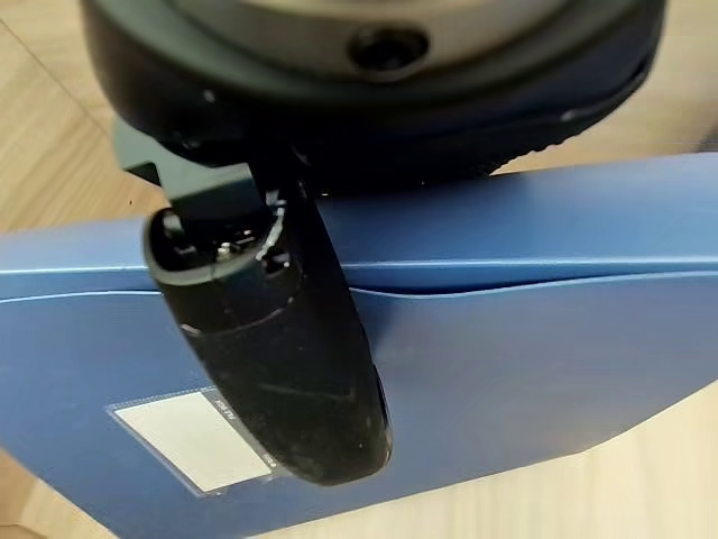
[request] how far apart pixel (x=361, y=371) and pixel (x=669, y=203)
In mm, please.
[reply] 93 mm
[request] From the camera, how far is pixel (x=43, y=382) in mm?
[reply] 104 mm
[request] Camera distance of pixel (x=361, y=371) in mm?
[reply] 72 mm
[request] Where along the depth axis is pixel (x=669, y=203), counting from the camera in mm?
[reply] 91 mm
